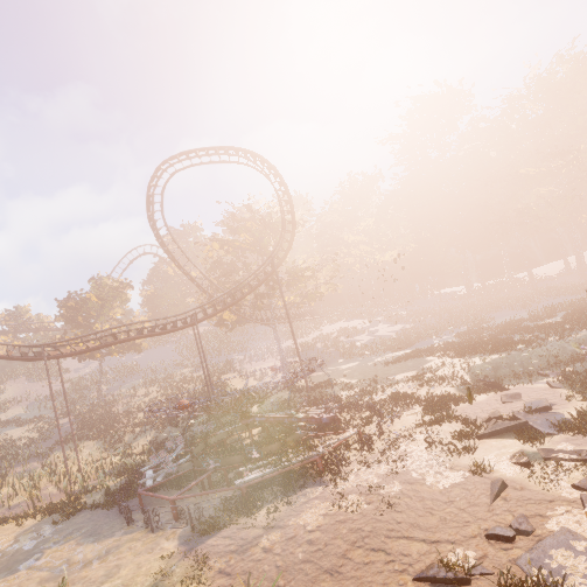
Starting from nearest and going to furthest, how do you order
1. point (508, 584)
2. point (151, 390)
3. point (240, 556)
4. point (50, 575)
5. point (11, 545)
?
point (508, 584)
point (240, 556)
point (50, 575)
point (11, 545)
point (151, 390)

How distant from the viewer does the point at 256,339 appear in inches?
2784

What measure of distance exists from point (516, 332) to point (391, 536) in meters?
28.6

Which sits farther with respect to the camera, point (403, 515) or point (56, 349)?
point (56, 349)

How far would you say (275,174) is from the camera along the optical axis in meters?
32.2

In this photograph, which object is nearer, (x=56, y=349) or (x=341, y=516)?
(x=341, y=516)

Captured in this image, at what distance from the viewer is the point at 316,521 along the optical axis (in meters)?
11.4

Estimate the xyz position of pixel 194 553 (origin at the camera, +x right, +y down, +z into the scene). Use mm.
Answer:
(-3070, 8017, 11308)

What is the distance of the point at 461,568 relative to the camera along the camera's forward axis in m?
8.35

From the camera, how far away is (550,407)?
53.0 feet

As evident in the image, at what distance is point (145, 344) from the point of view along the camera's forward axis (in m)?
48.0

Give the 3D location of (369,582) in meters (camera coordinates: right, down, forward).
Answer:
(1.75, 6.74, 8.67)

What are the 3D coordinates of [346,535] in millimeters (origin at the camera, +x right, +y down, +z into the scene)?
(1434, 6685, 10292)

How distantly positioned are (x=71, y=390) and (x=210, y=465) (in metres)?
47.0

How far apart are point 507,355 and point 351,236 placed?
44251 millimetres

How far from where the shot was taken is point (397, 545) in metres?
9.62

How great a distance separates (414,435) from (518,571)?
28.1 ft

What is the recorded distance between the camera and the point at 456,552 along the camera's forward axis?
8913 mm

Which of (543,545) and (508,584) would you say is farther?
(543,545)

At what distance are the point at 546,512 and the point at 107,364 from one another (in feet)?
212

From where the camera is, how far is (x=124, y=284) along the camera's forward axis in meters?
45.8

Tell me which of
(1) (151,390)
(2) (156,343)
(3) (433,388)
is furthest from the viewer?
(2) (156,343)

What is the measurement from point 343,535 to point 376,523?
98 centimetres
